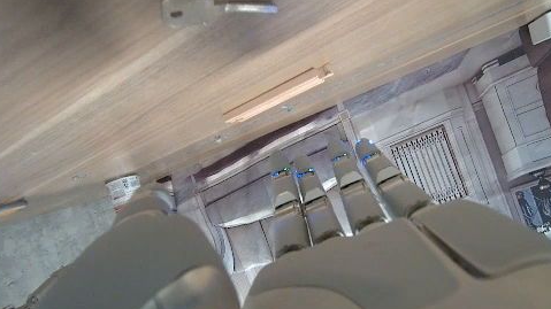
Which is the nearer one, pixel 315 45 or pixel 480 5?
pixel 315 45

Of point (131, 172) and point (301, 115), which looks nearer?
point (131, 172)

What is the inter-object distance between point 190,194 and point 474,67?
941mm

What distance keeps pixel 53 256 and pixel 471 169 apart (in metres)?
1.12

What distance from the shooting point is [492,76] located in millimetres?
614

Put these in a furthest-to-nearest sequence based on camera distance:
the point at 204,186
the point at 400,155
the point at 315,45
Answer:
the point at 204,186
the point at 400,155
the point at 315,45

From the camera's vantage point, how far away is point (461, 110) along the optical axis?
0.63 metres

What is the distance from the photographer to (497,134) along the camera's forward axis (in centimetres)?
62.7

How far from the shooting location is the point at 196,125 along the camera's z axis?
15.05 inches

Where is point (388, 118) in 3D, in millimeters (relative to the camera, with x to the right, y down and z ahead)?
(308, -88, 682)

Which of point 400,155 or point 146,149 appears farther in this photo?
point 400,155

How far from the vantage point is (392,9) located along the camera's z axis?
0.23 meters

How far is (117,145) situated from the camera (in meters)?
0.34

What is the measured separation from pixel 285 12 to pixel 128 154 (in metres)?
0.34

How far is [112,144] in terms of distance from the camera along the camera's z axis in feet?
1.06

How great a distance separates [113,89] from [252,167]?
67.2 cm

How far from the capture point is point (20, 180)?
0.34 m

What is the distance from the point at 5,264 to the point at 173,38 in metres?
0.79

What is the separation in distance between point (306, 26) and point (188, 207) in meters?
0.89

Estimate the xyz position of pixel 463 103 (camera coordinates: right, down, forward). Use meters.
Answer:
(0.478, -0.117, 0.628)

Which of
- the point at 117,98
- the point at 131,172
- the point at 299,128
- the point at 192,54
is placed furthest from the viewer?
the point at 299,128

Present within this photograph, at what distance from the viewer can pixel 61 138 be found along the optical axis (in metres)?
0.25

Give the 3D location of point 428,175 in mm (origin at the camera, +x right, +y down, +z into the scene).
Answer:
(406, 51, 649)
